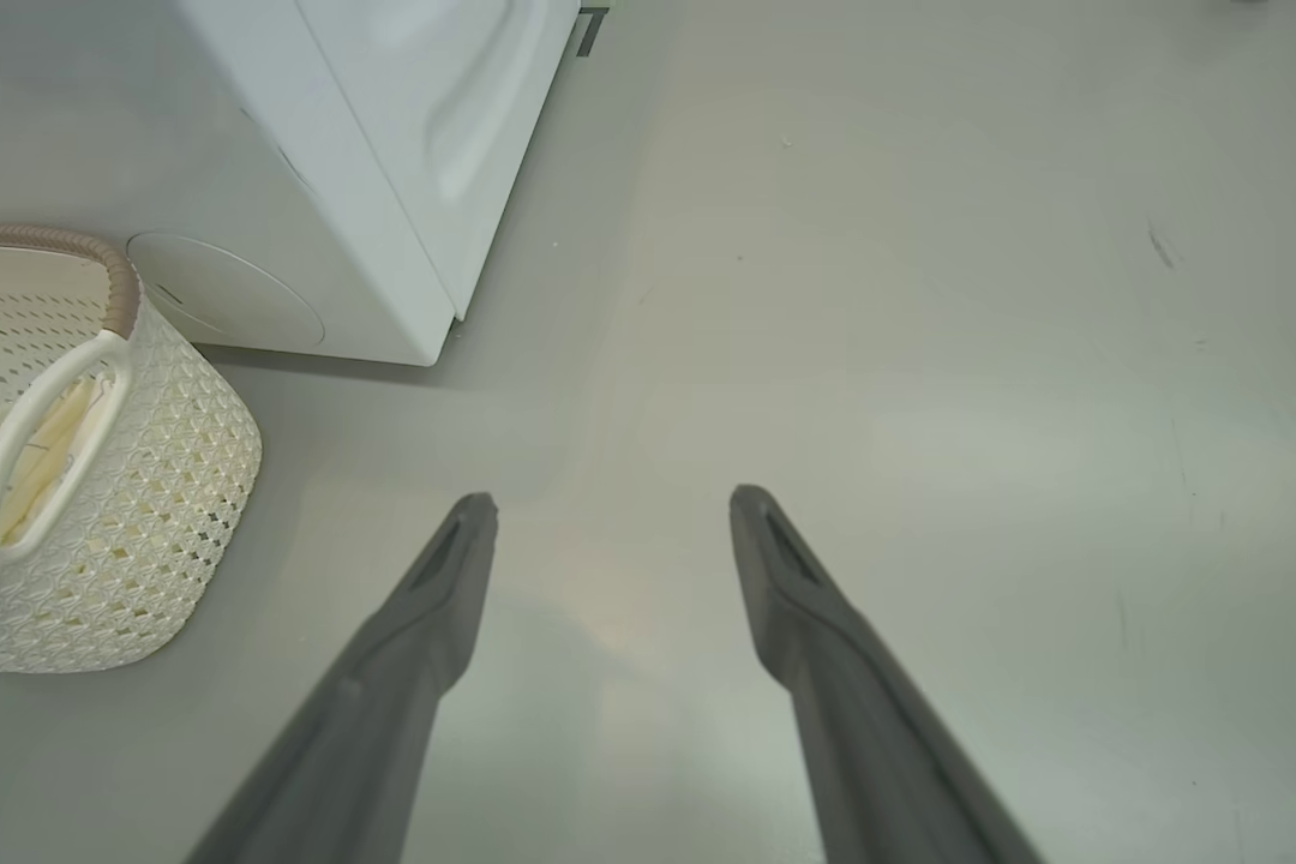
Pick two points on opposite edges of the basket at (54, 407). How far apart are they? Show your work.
Physical size ≈ 21.9 cm
Opposite edges: (54, 229), (54, 671)
Size in pixels = 671 - 229 = 442 px
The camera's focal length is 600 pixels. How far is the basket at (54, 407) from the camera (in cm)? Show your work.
Depth = focal length * physical size / size in pixels = 600 * 21.9 / 442 = 29.7 cm
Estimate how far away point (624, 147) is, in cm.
49.1
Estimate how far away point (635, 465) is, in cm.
36.3
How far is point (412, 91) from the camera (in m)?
0.330
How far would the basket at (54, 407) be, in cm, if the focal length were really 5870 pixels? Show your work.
Depth = focal length * physical size / size in pixels = 5870 * 21.9 / 442 = 290.8 cm
